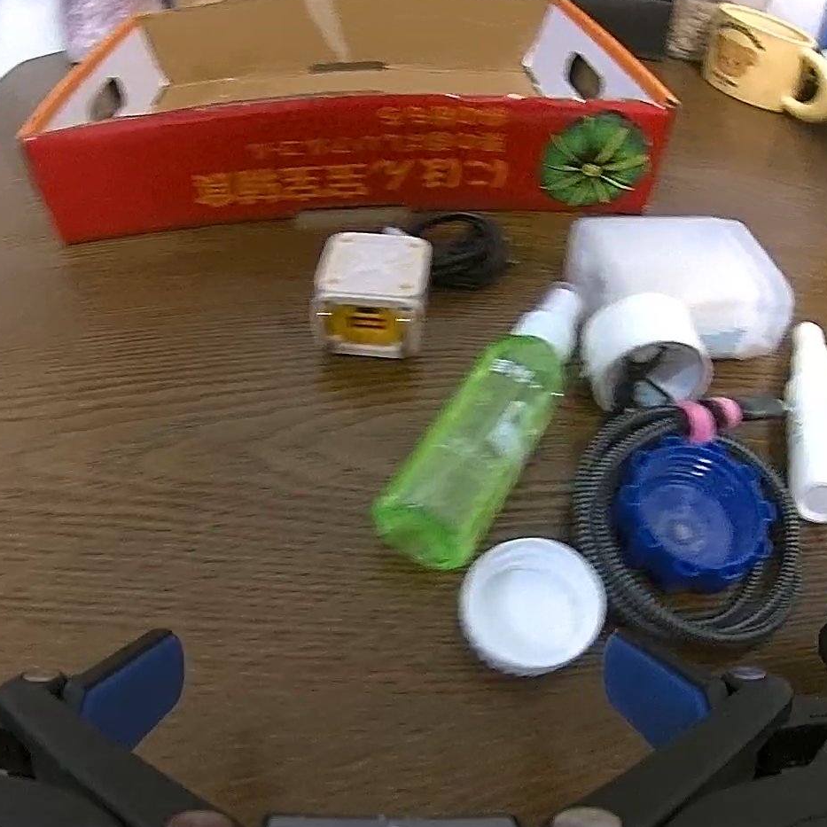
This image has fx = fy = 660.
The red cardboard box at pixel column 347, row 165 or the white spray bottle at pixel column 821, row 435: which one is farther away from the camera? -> the red cardboard box
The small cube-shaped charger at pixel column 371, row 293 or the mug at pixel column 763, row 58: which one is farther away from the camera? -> the mug
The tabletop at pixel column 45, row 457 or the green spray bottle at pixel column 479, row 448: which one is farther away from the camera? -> the tabletop
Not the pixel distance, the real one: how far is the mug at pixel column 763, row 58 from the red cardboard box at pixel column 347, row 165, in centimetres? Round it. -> about 42 cm
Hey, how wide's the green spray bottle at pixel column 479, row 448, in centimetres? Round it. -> about 3 cm
